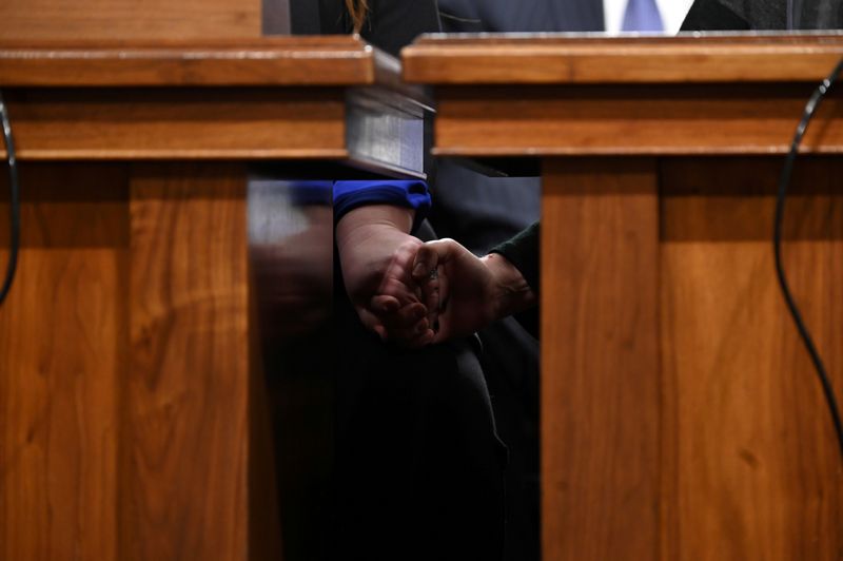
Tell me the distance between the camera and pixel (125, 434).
5.2 ft
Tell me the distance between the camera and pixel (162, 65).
5.0 ft
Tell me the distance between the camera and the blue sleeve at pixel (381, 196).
7.4 ft
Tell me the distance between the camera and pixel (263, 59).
5.0 ft
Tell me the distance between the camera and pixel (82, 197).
5.2 ft
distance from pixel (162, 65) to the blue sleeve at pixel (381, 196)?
2.4 ft
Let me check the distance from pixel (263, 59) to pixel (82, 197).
0.7 ft
